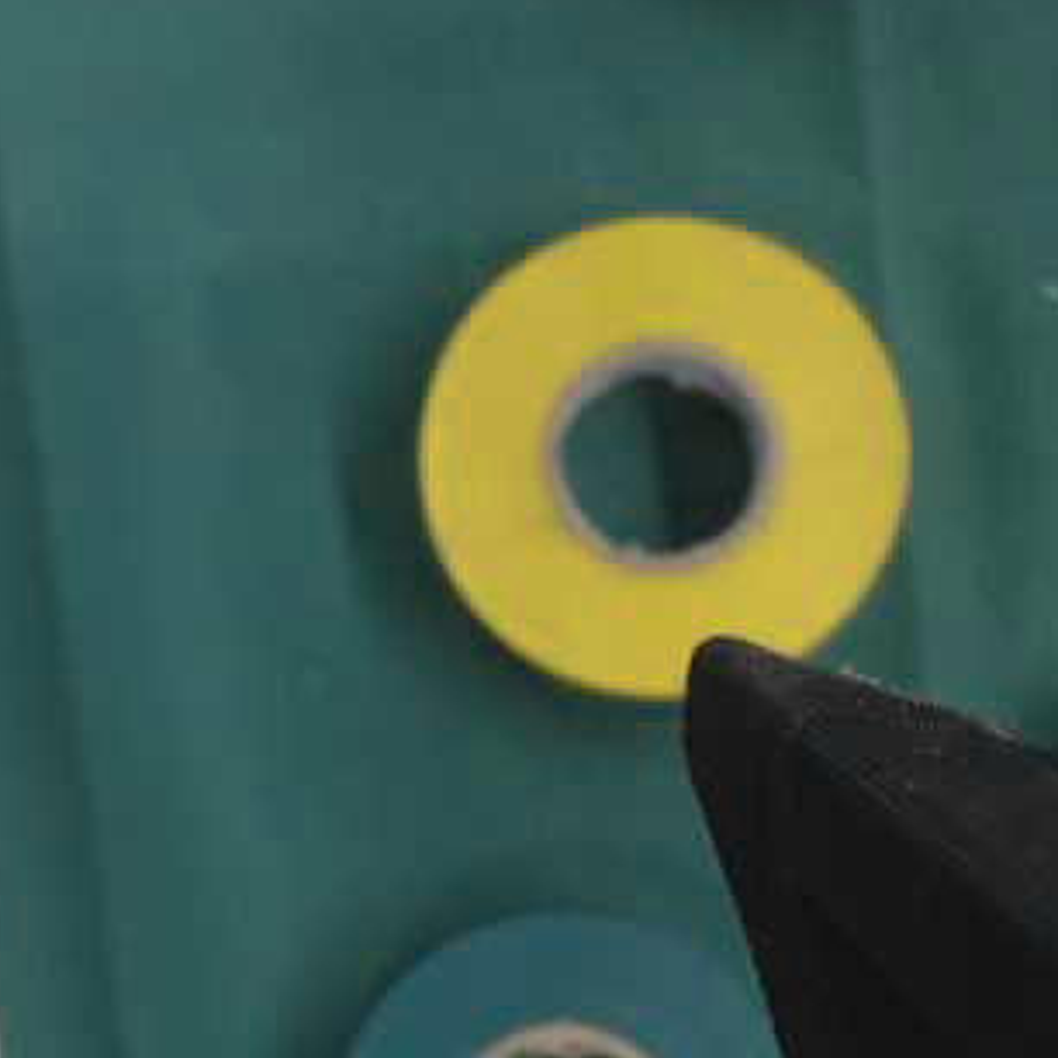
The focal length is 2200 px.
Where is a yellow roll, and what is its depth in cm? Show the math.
Position in the image: (700, 305)
Opposite edges: (432, 534), (889, 373)
Size in the image = sqrt((889 - 432)**2 + (534 - 373)**2) = 485 px
Physical size ~ 7.4 cm
Distance = focal length * physical size / size in the image = 2200 * 7.4 / 485 = 33.6 cm
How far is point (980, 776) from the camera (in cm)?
12.5
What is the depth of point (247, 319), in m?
0.36
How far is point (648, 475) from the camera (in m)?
0.36
